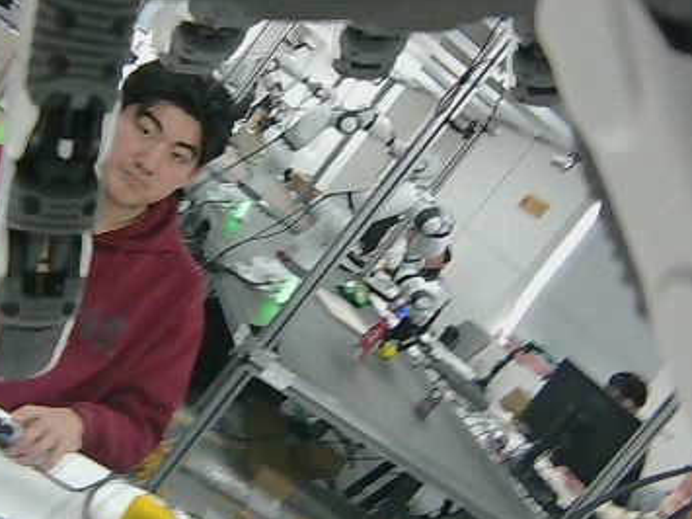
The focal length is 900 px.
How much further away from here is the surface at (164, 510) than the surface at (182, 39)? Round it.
about 78cm

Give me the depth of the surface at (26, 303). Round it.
about 17cm

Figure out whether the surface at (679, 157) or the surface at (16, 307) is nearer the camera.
the surface at (679, 157)

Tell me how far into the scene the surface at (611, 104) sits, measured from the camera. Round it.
about 8cm

